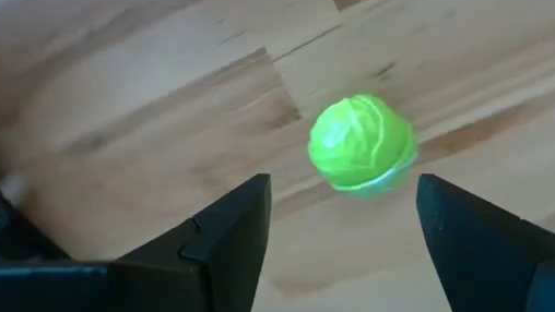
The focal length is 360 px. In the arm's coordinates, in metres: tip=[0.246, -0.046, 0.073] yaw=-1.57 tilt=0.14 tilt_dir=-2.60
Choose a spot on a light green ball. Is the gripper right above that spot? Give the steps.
Light green ball: at (362, 148)
Where the gripper would land: (332, 112)
Offset right in the picture ≈ 0.012 m
Offset up in the picture ≈ -0.012 m
Picture right, in the arm's axes = (cos(yaw), sin(yaw)) = (cos(-1.57), sin(-1.57)) = (0.001, -1.000)
Picture up, in the arm's axes = (-sin(yaw), cos(yaw)) = (1.000, 0.001)
Move = offset right · picture right + offset up · picture up = 0.012 · (0.001, -1.000) + (-0.012) · (1.000, 0.001) = (-0.012, -0.012) m
Target = tip + move = (0.246, -0.046) + (-0.012, -0.012) = (0.234, -0.058) m
Length of the move = √((-0.012)² + (-0.012)²) = 0.017 m
Lined up (within 0.02 m)? 0.017 < 0.02, so yes
